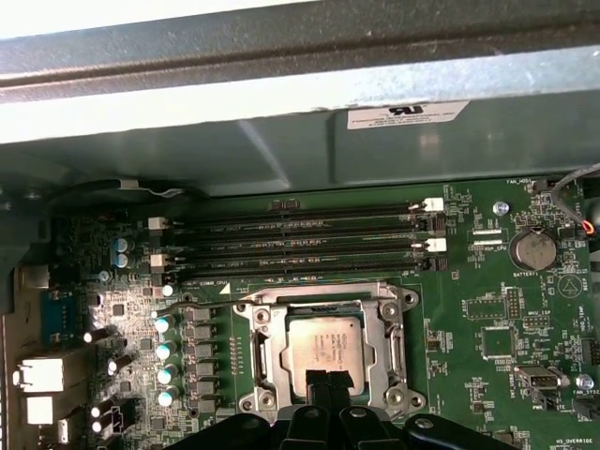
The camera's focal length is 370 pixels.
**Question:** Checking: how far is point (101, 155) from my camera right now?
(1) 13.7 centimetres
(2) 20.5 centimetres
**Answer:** 1

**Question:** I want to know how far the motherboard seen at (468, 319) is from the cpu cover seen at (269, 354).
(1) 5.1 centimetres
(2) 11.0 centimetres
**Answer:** 2

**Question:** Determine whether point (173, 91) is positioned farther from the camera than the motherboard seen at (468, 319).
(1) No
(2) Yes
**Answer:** 1

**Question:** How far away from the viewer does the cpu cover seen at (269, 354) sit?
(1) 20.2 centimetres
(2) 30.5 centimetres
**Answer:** 1

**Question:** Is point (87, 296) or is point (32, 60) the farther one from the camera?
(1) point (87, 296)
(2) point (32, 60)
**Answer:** 1

